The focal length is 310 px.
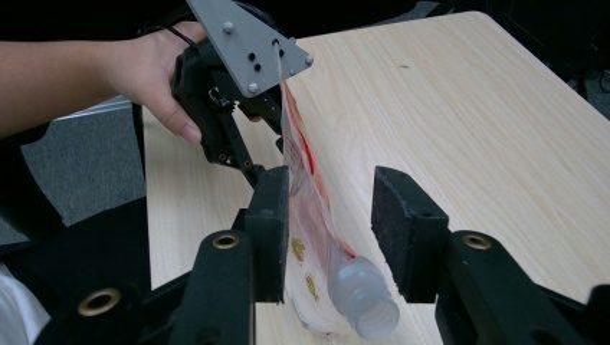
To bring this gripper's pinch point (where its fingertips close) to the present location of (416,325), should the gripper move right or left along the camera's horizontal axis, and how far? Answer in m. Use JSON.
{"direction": "right", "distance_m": 0.090}

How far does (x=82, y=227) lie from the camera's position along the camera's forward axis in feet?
1.316

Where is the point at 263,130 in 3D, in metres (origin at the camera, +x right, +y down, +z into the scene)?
(-0.051, -0.053, 0.394)

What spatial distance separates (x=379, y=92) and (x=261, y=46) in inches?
11.02

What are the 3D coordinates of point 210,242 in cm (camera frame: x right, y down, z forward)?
(-2.1, 1.5, 6.9)

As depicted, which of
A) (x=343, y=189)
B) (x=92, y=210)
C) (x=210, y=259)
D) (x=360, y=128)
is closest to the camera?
(x=210, y=259)

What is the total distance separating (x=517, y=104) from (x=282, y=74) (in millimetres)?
384

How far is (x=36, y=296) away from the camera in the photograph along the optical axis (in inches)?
12.39

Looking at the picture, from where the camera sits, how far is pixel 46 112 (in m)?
0.288

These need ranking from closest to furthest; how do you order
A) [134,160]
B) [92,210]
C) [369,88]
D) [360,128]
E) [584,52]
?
[360,128]
[369,88]
[92,210]
[134,160]
[584,52]

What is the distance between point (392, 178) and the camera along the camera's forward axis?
0.095 m

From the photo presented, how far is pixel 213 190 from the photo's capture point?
13.61 inches

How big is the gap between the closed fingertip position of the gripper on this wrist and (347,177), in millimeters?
250

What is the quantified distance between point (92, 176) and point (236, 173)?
946 mm

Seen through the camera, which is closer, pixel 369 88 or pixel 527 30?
pixel 369 88

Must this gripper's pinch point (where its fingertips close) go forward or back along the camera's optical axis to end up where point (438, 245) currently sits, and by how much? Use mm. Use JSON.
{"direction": "back", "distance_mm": 37}

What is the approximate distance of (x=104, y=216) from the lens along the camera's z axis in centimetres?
41.2

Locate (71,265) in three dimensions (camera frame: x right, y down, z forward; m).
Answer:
(-0.271, 0.108, 0.360)

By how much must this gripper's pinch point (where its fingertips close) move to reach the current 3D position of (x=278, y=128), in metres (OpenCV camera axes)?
(-0.033, -0.047, 0.174)

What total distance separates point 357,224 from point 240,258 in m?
0.274

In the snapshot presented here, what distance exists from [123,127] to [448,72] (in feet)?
3.739

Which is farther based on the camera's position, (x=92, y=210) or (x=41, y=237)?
(x=92, y=210)

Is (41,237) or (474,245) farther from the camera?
(41,237)

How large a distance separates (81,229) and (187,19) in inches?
12.41

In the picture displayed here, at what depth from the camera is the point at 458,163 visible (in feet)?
1.223

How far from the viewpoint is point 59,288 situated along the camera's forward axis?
0.338 m

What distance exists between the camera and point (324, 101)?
0.425 meters
